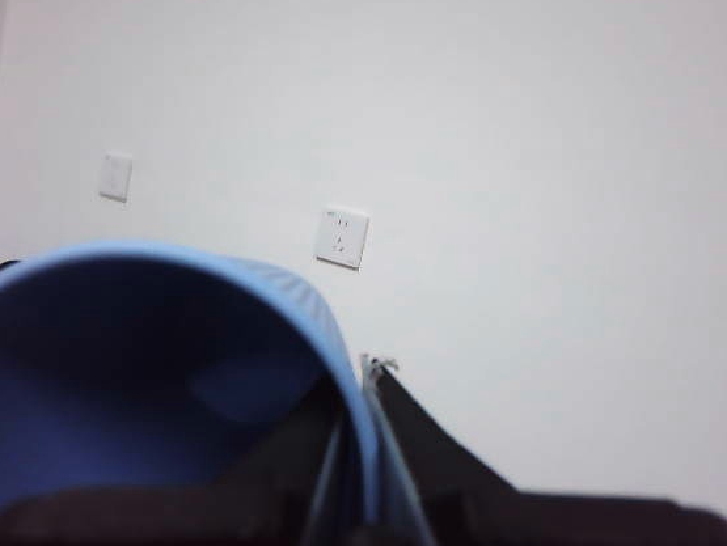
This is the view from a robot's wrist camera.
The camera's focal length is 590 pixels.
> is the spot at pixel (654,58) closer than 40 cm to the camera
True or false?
False
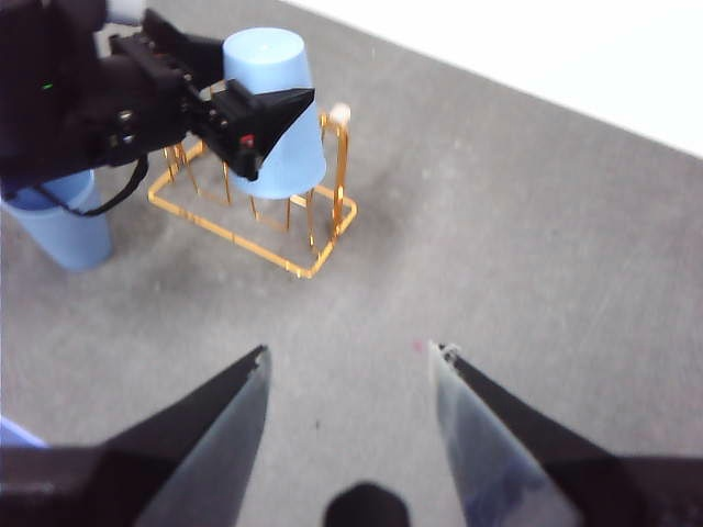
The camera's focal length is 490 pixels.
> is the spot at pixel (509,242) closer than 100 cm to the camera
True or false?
True
